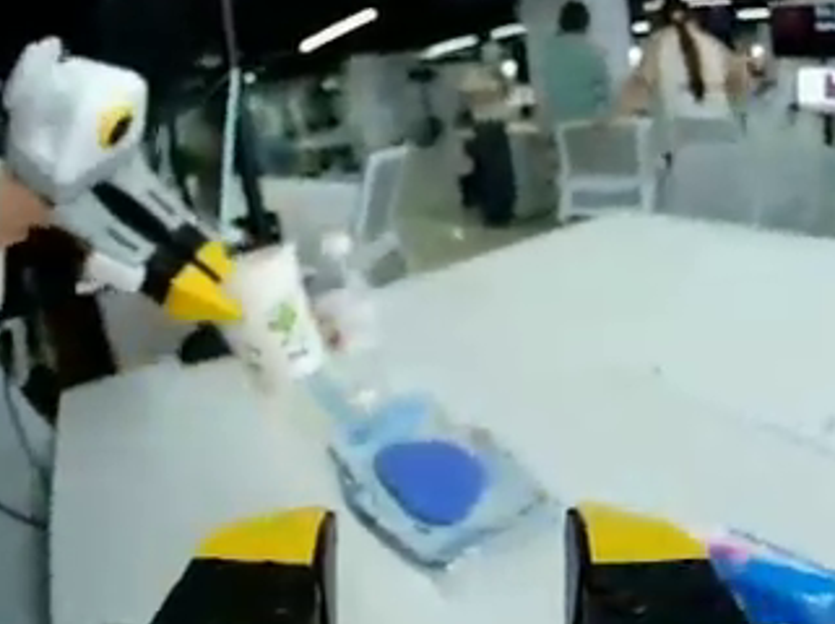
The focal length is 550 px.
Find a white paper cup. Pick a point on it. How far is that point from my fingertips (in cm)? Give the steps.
Where the fingertips would meet: pixel (484, 486), depth ≈ 12.8 cm
White paper cup: pixel (271, 336), depth ≈ 33.9 cm
Forward = object depth − fingertip depth = 33.9 − 12.8 = 21.1 cm
Right of the fingertips ≈ -11.8 cm
Down from the fingertips ≈ -0.8 cm
Total distance = √(forward² + right² + down²) = √(21.1² + (-11.8)² + (-0.8)²) = 24.2 cm
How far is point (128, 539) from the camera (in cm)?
36.3
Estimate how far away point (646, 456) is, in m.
0.40
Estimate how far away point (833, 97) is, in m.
2.61
